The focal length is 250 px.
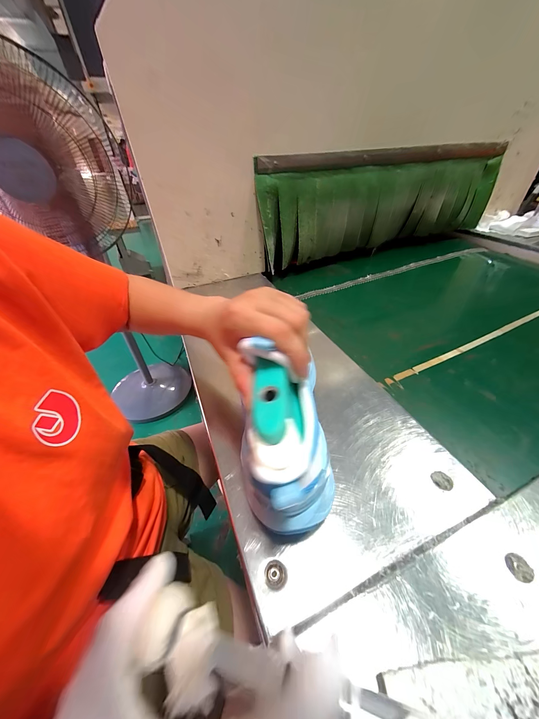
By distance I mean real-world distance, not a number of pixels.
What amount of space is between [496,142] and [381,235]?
14.99 inches

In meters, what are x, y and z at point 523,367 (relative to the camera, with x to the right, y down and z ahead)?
(0.418, 0.013, 0.414)

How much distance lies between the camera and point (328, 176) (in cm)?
58.5

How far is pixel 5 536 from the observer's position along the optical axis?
0.164m

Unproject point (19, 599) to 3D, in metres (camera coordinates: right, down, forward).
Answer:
(-0.160, 0.153, 0.160)

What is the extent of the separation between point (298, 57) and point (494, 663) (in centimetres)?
54.6

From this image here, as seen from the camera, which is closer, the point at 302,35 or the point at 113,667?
the point at 113,667

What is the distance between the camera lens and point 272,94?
390 mm

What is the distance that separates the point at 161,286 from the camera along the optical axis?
32.7cm

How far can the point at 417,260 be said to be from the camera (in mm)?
757

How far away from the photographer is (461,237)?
0.873 metres

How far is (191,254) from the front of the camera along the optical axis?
0.575 m

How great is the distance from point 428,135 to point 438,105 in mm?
103

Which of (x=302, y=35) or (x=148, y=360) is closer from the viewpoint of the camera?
(x=302, y=35)

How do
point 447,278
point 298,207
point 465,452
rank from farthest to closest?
point 447,278 → point 298,207 → point 465,452

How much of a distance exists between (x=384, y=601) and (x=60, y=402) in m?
0.295

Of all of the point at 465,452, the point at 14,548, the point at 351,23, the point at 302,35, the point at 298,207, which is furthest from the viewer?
the point at 298,207

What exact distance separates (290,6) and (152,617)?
42.8 centimetres

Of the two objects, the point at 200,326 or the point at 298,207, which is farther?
the point at 298,207

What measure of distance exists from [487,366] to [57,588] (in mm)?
581

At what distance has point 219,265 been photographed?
608 mm

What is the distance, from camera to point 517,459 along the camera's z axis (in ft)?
0.966

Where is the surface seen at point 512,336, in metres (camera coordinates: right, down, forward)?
(0.460, -0.043, 0.475)
